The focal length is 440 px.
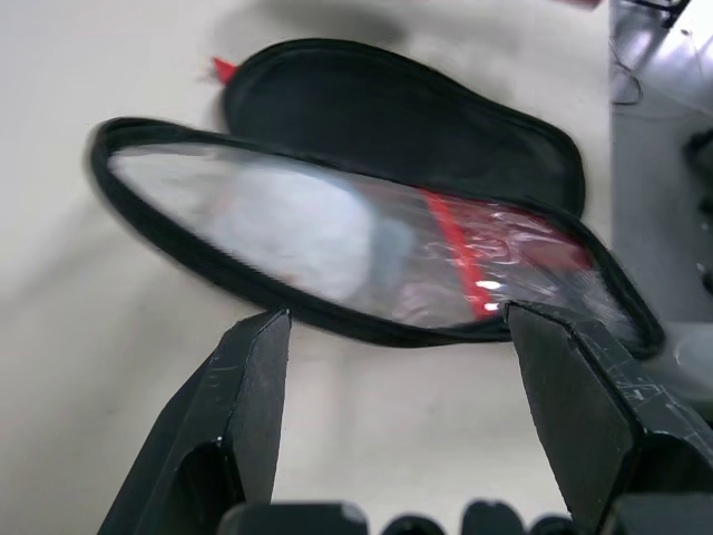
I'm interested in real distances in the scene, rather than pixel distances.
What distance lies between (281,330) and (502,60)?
353 mm

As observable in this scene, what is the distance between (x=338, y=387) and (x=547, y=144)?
24.7 centimetres

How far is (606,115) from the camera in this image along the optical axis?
0.35 metres

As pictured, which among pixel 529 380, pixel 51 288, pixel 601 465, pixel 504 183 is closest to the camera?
pixel 601 465

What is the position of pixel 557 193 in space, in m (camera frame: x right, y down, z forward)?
(0.139, -0.053, 0.303)

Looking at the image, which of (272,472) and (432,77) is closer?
(272,472)

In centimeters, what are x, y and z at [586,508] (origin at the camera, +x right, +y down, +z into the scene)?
(3.7, 3.9, 7.0)

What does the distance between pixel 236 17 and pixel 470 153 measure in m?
0.19

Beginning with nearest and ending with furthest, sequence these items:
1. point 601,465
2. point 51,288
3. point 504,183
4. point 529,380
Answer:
point 601,465 < point 529,380 < point 51,288 < point 504,183

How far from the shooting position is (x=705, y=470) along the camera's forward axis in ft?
0.19

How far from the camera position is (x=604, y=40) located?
0.40 metres

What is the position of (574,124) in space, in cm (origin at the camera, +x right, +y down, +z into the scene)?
(16.9, -11.2, 33.7)

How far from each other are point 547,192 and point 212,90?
22.9 centimetres

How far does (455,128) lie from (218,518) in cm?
30.3

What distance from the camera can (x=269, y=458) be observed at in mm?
77

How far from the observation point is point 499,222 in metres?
0.22

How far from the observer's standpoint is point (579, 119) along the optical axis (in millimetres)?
341

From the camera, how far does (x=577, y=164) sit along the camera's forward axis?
1.059ft

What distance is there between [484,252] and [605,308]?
82mm

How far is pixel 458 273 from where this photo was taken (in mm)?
181

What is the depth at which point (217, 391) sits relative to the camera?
0.220ft

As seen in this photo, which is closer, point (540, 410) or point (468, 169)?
point (540, 410)
